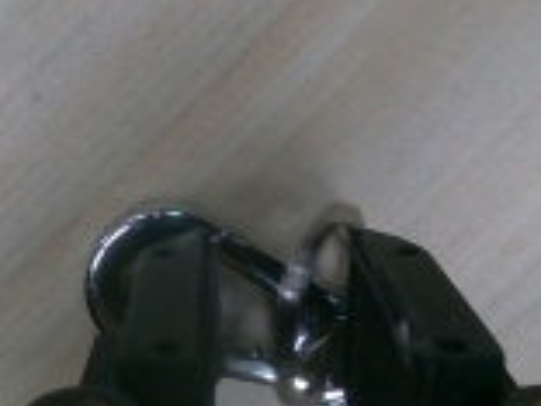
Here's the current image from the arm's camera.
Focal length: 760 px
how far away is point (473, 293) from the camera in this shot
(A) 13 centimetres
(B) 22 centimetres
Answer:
(A)
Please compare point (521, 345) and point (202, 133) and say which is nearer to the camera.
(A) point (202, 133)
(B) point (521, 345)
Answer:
(A)
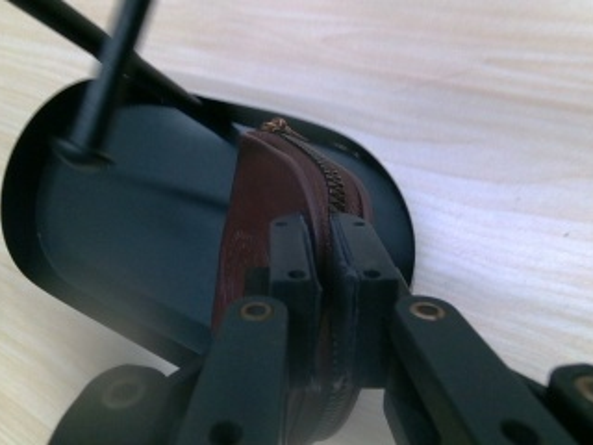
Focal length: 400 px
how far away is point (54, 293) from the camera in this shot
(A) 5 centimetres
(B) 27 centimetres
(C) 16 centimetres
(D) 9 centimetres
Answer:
(B)
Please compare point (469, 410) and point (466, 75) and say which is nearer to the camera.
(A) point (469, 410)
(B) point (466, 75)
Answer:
(A)
